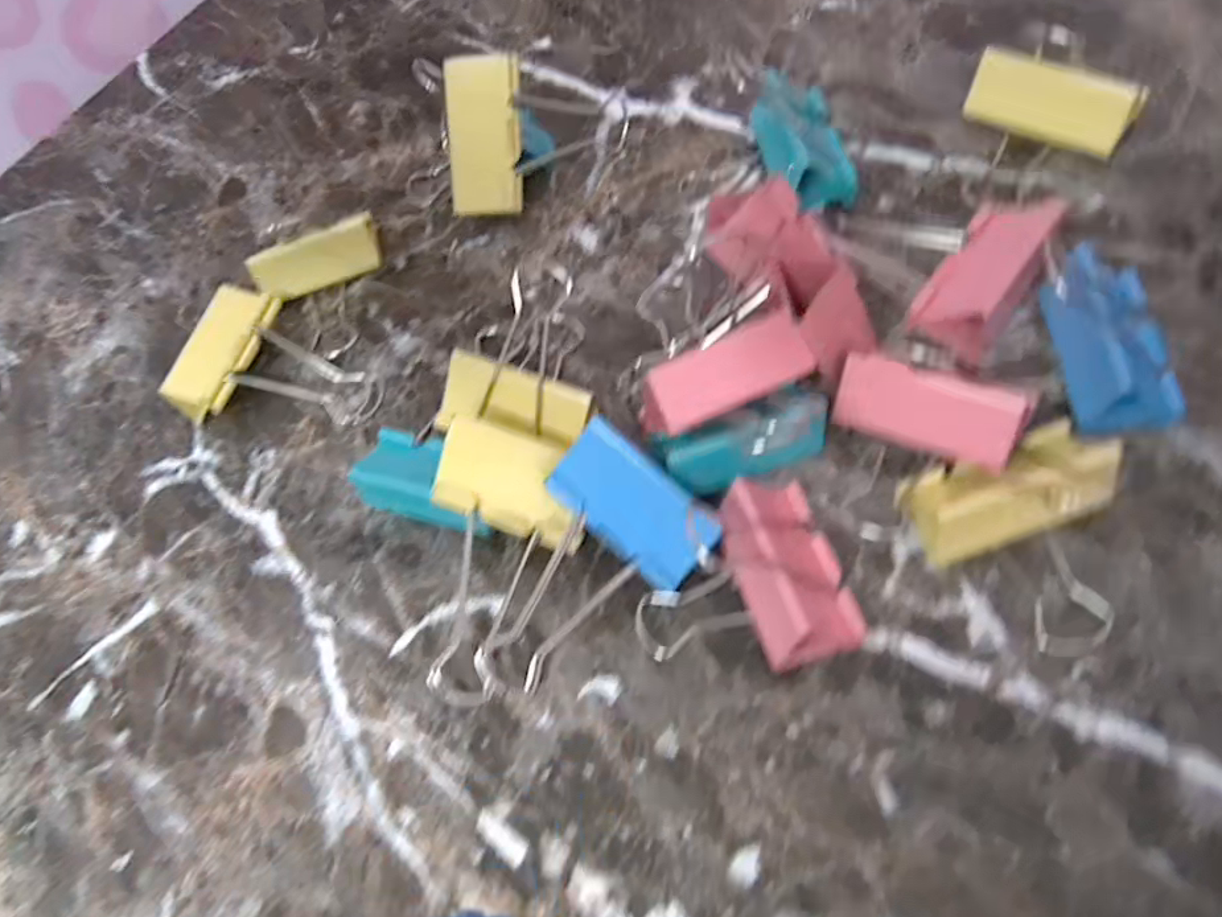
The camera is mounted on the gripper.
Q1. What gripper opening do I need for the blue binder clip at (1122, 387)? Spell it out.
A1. one inch

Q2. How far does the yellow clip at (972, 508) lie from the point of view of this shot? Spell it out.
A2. ten inches

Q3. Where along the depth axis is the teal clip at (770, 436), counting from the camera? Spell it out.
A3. eleven inches

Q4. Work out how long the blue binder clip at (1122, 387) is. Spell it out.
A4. two inches

